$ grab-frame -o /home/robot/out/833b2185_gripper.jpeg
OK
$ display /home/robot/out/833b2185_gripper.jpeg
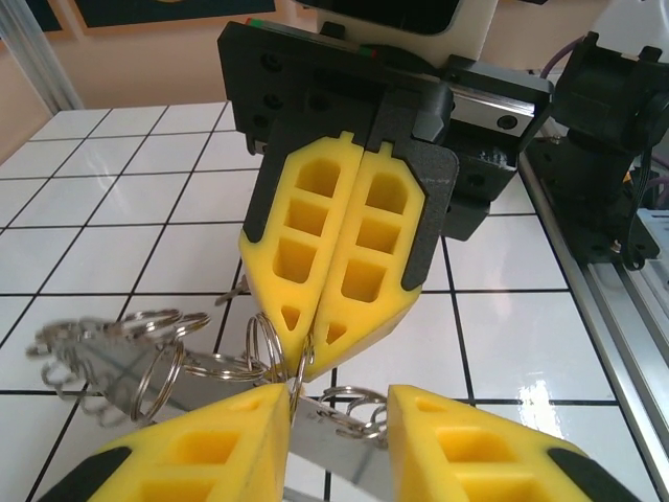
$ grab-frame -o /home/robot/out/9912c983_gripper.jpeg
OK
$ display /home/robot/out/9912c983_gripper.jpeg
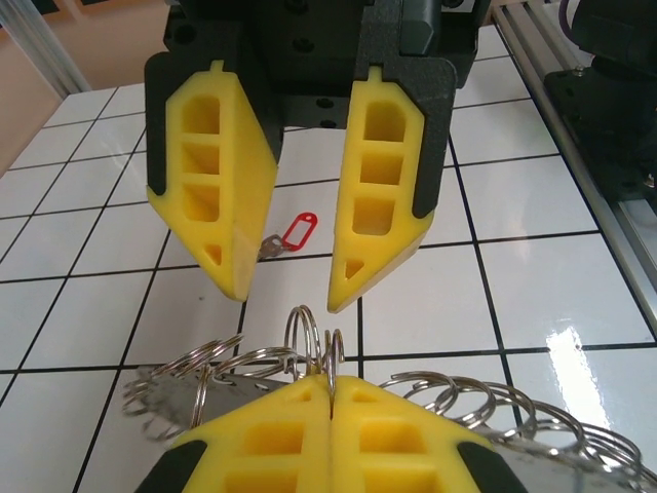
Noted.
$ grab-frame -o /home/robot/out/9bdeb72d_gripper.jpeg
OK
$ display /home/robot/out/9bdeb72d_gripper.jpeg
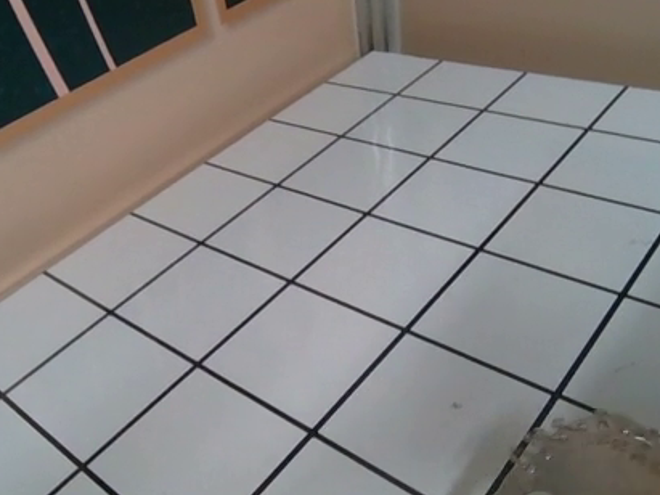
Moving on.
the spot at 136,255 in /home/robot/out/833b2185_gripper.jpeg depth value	433 millimetres
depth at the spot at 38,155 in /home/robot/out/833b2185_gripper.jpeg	599 millimetres
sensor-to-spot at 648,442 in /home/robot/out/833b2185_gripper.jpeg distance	264 millimetres
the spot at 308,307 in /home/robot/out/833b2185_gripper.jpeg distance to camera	108 millimetres
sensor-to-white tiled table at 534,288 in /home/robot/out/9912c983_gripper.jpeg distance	310 millimetres
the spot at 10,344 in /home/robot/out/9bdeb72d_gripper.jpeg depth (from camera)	456 millimetres
